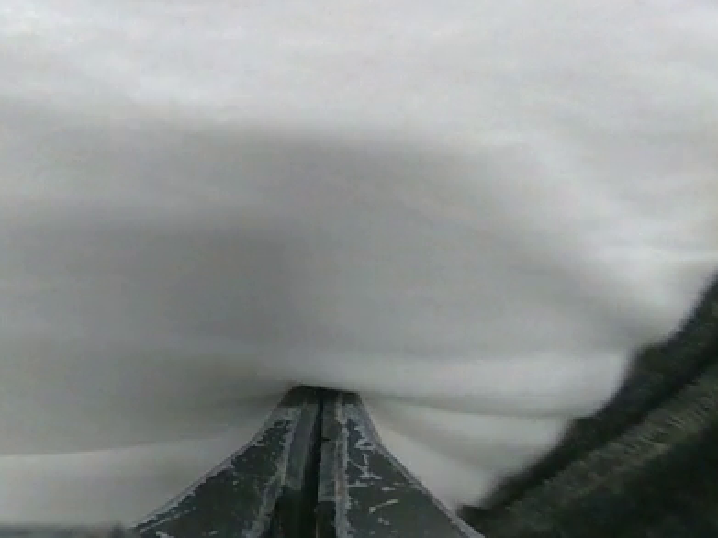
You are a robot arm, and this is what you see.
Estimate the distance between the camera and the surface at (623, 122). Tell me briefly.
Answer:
The camera is 119 millimetres from the surface at (623, 122).
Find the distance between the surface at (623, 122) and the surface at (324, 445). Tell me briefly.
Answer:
Somewhere around 65 millimetres.
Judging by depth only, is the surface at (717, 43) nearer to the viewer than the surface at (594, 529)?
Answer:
Yes.
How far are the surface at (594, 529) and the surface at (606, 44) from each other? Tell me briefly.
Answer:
About 88 millimetres.
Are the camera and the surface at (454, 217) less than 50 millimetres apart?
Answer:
No.
